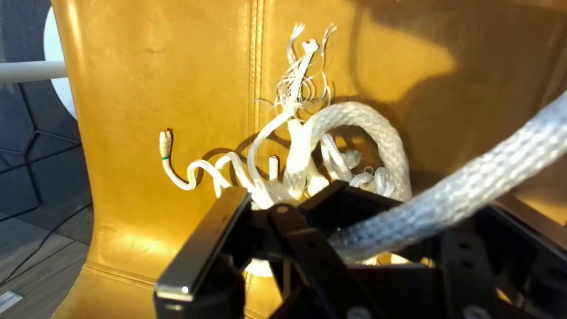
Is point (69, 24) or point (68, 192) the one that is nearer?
point (69, 24)

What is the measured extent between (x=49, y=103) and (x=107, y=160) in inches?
51.72

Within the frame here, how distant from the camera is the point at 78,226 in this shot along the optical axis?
5.195ft

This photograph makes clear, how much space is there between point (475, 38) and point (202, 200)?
288 millimetres

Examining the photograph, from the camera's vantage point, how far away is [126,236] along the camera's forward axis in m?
0.406

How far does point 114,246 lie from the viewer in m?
0.412

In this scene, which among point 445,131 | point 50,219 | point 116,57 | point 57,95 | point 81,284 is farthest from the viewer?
point 50,219

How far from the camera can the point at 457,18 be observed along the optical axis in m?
0.220

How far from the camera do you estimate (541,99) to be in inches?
8.44

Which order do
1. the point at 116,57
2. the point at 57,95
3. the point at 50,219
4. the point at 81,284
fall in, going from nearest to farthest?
the point at 116,57 < the point at 81,284 < the point at 57,95 < the point at 50,219

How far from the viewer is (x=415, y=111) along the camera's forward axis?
0.249 m

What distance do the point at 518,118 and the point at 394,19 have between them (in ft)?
0.358

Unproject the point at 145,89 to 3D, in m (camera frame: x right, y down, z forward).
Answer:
(-0.141, -0.072, 0.334)

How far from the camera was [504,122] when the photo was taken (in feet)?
0.745

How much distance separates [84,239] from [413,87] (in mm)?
1783

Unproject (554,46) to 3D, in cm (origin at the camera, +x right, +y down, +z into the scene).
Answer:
(17.0, -7.1, 20.4)

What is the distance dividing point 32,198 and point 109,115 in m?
1.676

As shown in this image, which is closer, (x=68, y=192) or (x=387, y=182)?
(x=387, y=182)

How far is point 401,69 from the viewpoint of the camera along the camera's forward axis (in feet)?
0.790

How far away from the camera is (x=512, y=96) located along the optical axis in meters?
0.220

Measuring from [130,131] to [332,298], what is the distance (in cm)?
34.0

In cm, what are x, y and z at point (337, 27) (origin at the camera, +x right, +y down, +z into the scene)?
(4.1, -10.0, 24.5)

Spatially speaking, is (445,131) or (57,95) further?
(57,95)
